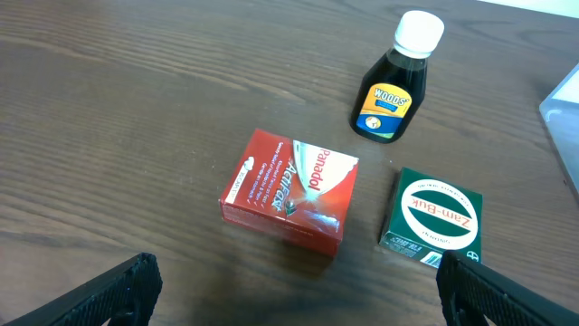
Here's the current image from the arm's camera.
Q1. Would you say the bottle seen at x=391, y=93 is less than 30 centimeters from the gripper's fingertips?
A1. Yes

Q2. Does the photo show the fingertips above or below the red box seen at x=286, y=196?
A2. Below

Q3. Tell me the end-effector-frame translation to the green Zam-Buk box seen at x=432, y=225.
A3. Right 10.0 centimeters; down 5.8 centimeters; forward 9.6 centimeters

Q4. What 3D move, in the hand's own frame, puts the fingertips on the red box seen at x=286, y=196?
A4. Left 0.3 centimeters; down 3.8 centimeters; forward 10.3 centimeters

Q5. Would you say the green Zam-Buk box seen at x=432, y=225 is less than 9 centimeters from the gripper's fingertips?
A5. No

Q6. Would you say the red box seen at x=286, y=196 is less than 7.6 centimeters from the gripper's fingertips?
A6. No

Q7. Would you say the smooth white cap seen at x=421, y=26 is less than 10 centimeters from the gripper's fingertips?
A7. No

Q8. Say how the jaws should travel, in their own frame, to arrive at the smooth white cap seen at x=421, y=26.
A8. Right 9.0 centimeters; up 6.8 centimeters; forward 15.4 centimeters

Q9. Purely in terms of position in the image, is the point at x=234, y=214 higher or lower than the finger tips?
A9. Higher

